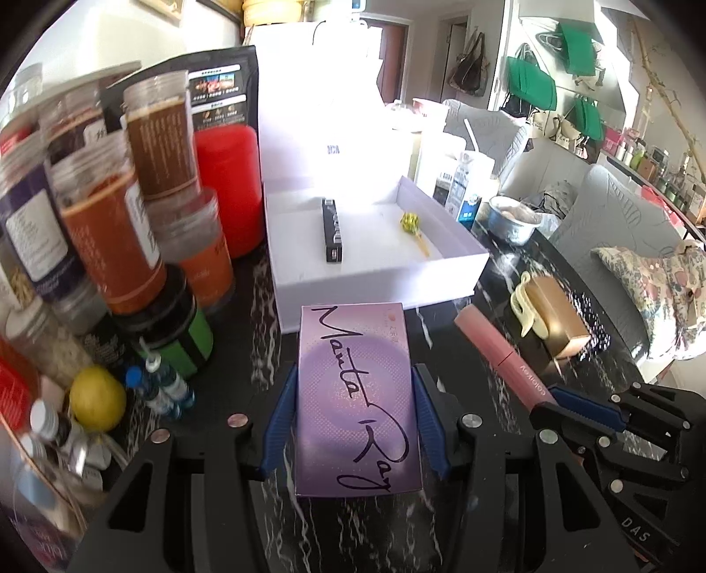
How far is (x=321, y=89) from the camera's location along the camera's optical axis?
1.225 ft

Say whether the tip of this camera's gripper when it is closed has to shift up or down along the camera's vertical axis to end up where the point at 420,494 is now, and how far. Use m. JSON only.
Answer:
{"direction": "down", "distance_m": 0.108}

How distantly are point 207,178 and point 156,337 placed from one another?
0.163m

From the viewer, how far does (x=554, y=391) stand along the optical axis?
118mm

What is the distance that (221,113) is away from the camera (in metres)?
0.277

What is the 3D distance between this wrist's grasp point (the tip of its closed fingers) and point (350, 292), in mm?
115

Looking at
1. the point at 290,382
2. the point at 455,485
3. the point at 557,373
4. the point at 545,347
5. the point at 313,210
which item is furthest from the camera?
the point at 313,210

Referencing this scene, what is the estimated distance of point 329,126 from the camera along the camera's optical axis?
1.223ft

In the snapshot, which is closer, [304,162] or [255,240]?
[255,240]

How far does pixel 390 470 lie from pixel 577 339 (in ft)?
0.860

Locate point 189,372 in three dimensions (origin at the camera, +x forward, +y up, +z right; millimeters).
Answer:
(194, -63, -138)

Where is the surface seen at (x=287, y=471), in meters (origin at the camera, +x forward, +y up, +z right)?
(0.162, -0.124, -0.046)

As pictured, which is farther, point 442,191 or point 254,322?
point 442,191

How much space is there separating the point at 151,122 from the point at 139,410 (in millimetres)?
237

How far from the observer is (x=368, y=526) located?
0.137 meters

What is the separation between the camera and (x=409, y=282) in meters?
0.253

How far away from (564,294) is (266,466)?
356mm

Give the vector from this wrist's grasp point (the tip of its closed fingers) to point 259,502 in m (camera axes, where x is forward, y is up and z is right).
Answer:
(0.011, -0.108, -0.064)

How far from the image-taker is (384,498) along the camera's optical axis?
0.153 metres

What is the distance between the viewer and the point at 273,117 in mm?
351

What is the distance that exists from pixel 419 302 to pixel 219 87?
392mm

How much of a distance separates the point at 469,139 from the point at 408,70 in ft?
10.298

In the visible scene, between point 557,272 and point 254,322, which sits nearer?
point 254,322

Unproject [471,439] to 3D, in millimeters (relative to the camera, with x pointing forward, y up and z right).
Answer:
(69, -43, 37)

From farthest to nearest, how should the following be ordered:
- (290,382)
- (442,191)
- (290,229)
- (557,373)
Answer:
(442,191)
(290,229)
(557,373)
(290,382)

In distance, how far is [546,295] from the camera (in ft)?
0.847

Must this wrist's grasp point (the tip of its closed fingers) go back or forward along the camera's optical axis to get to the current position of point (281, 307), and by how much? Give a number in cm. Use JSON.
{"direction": "forward", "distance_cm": 9.5}
